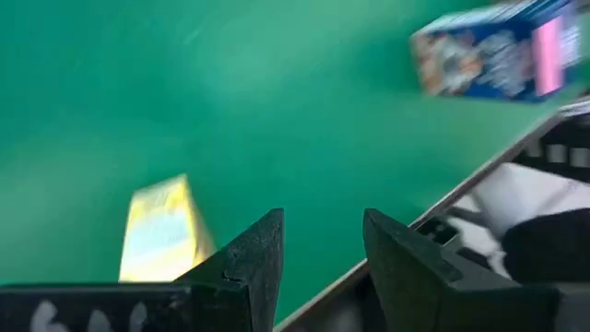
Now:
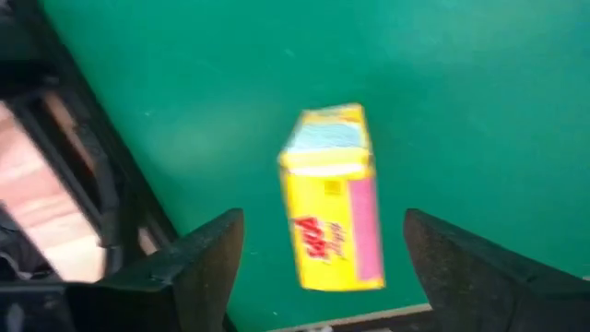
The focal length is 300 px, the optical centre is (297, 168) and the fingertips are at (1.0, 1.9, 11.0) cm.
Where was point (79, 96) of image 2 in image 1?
out of view
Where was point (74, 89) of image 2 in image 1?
out of view
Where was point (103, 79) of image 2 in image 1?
out of view
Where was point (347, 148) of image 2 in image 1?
[178, 244]
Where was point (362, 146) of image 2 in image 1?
[191, 234]
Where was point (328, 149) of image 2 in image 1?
[162, 249]
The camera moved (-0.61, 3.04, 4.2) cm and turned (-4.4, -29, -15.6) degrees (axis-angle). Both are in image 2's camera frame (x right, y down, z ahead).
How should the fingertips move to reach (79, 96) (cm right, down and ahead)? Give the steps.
Match in image 1: out of view, so can't triangulate
Estimated depth ≈ 24.4 cm
Right of the camera ≈ -18.0 cm
Down from the camera ≈ -6.0 cm
From the fingertips = (right, down, depth) - fingertips = (-18.0, -6.0, 24.4) - (1.0, 1.9, 11.0) = (-19.0, -7.9, 13.4) cm
If I closed now, would that point be between the fingertips? no
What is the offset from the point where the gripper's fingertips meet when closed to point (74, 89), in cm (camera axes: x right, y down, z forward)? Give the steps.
Match in image 1: out of view, so can't triangulate
Estimated depth ≈ 24.2 cm
Right of the camera ≈ -18.3 cm
Down from the camera ≈ -6.5 cm
From the fingertips = (right, down, depth) - fingertips = (-18.3, -6.5, 24.2) - (1.0, 1.9, 11.0) = (-19.3, -8.4, 13.2) cm
If I closed now, would that point be between the fingertips? no
